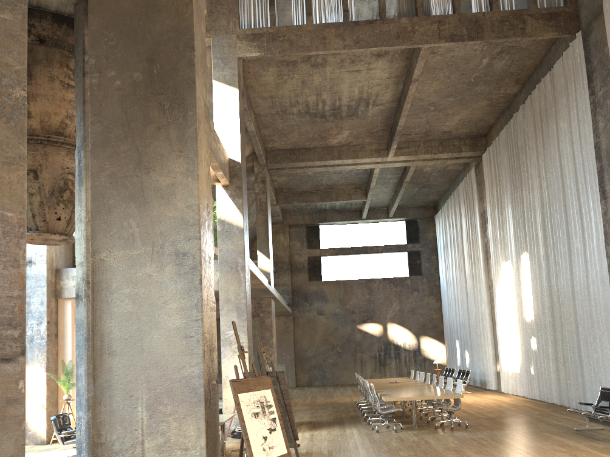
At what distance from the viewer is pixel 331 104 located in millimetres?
17147

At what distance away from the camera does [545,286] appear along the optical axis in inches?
572

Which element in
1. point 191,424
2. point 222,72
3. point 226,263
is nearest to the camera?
point 191,424

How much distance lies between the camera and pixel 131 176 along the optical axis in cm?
539

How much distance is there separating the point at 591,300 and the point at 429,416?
4696 mm

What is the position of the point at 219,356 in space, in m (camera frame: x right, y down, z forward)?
(-4.58, 6.78, 27.76)

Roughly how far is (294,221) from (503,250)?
13599 mm

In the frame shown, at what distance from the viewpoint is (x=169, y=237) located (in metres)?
5.23

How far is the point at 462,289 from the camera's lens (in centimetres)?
2337

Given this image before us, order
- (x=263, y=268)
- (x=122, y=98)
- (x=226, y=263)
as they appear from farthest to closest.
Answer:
(x=263, y=268) > (x=226, y=263) > (x=122, y=98)

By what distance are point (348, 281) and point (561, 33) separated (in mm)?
17678

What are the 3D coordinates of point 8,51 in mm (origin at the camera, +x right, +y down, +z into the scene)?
(-2636, -1555, 5006)

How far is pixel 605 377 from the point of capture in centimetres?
1138

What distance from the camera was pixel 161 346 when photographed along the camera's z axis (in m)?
4.99

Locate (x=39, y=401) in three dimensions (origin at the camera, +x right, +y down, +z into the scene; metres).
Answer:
(-5.97, 3.87, 11.59)

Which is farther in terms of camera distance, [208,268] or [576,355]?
[576,355]

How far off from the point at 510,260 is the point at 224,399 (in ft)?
34.9

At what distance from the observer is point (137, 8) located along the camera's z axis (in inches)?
228

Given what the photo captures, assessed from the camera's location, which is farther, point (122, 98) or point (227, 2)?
point (227, 2)

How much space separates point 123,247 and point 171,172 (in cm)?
87

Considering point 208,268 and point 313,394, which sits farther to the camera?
point 313,394

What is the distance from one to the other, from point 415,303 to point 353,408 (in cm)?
1322

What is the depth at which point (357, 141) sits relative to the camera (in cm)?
2009
